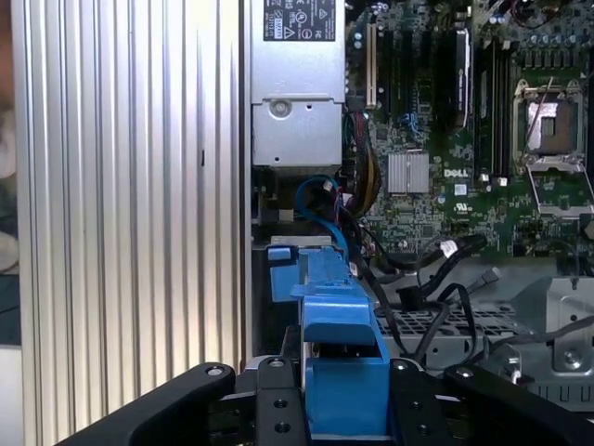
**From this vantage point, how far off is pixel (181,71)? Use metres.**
0.418 m

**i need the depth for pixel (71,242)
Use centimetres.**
42.5 cm

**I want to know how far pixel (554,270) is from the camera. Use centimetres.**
41.3 cm

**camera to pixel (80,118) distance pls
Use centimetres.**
42.0 cm

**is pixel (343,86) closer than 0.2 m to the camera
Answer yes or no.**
No

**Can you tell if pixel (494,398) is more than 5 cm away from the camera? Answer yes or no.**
Yes

